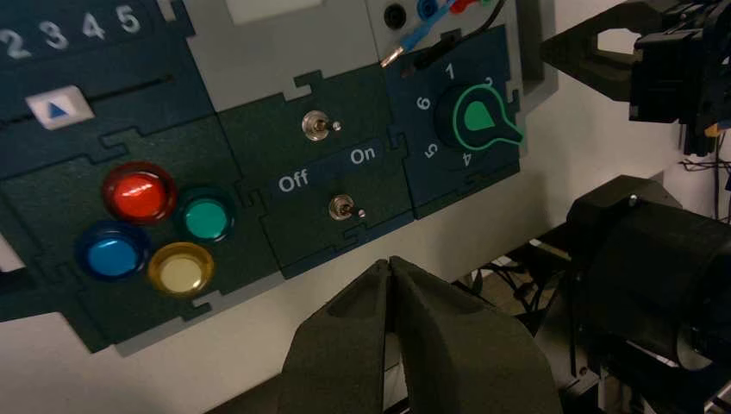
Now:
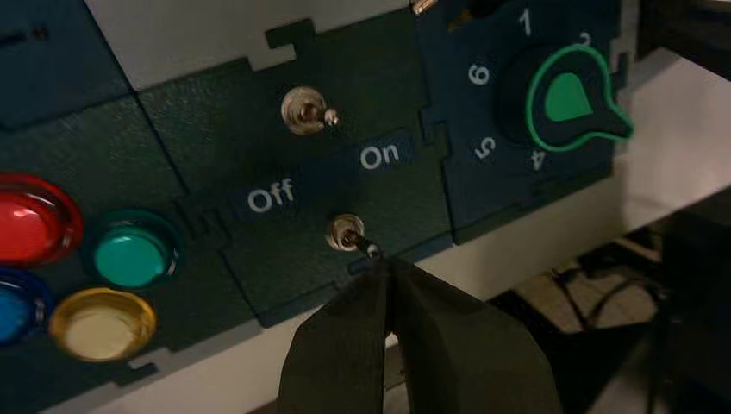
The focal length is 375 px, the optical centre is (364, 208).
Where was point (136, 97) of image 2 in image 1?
[217, 116]
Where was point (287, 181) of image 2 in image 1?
[304, 171]
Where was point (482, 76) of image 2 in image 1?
[425, 104]
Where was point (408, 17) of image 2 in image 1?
[378, 69]
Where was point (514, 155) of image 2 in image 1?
[450, 156]
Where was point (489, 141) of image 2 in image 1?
[433, 146]
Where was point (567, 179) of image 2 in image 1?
[488, 173]
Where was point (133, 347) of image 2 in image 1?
[200, 286]
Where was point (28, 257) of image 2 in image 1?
[146, 215]
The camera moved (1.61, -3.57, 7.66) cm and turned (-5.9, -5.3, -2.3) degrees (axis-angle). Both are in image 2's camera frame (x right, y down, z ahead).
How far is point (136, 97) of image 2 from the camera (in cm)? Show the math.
Same point in image 1: (217, 116)
Lens distortion: small
Without the rotation = (217, 116) rotated by (5.9, 5.3, 2.3) degrees = (256, 72)
Parallax in x = 256 - 136 = 120 px
Pixels from centre = 256 - 364 = -108 px
Depth = (focal length * move right - pixels from centre * move ahead) / parallax = (375 * 1.61 - (-108) * 7.66) / 120 = (603.75 - (-827.28)) / 120 = 1431.03 / 120 = 11.9 cm
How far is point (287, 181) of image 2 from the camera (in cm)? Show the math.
Same point in image 1: (304, 171)
Lens distortion: small
Without the rotation = (304, 171) rotated by (5.9, 5.3, 2.3) degrees = (341, 130)
Parallax in x = 341 - 287 = 54 px
Pixels from centre = 341 - 364 = -23 px
Depth = (focal length * move right - pixels from centre * move ahead) / parallax = (375 * 1.61 - (-23) * 7.66) / 54 = (603.75 - (-176.18)) / 54 = 779.93 / 54 = 14.4 cm
